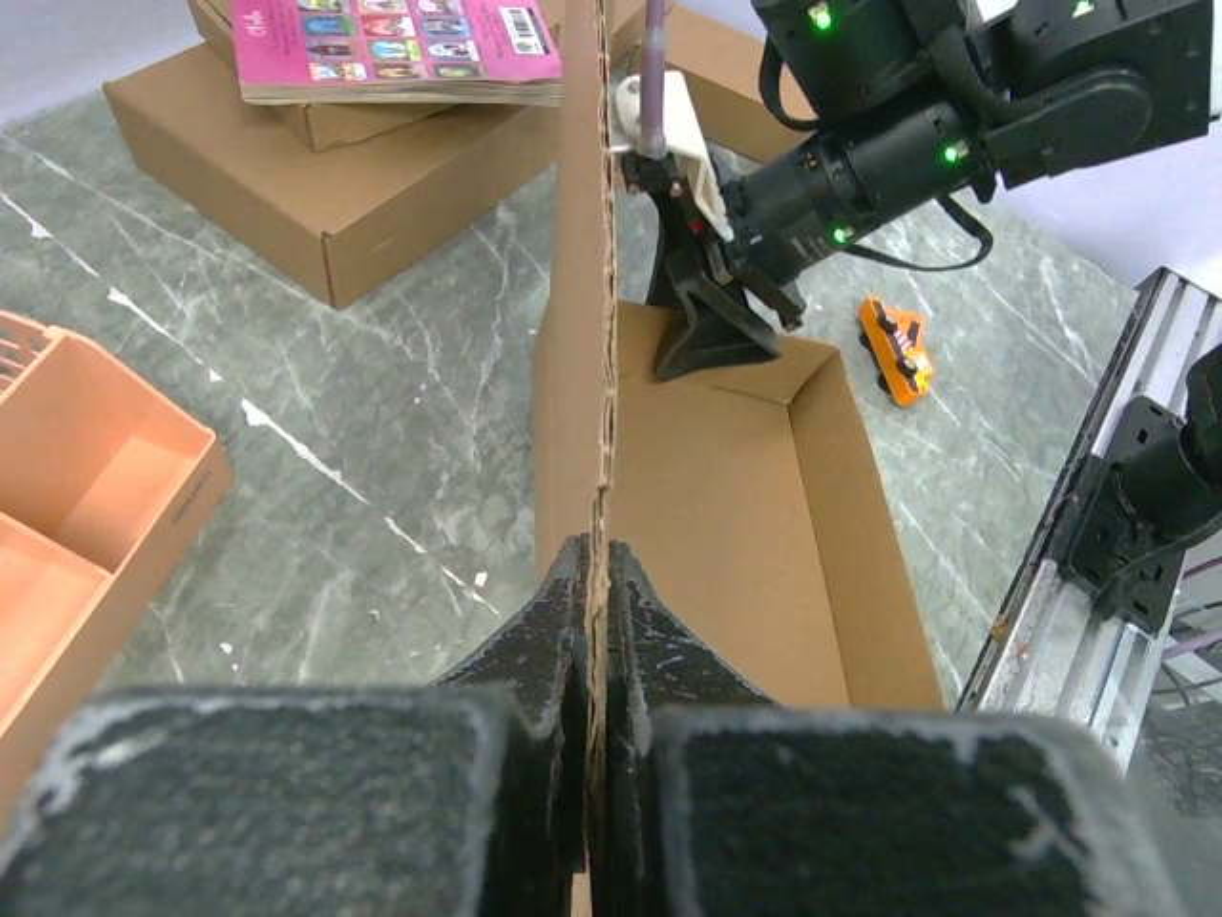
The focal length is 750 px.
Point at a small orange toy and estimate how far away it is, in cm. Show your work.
Location: (892, 333)
Edges: (888, 309), (905, 405)
Apparent span = sqrt((905 - 888)**2 + (405 - 309)**2) = 97 px
True span ~ 7.3 cm
Distance from the camera = focal length * true span / apparent span = 750 * 7.3 / 97 = 56.4 cm
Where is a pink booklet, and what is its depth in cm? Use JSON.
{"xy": [302, 48], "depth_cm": 44.4}
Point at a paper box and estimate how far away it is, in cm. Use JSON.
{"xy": [736, 476], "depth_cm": 47.4}
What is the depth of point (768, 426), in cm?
50.0
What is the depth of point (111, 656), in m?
0.350
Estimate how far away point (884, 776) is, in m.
0.034
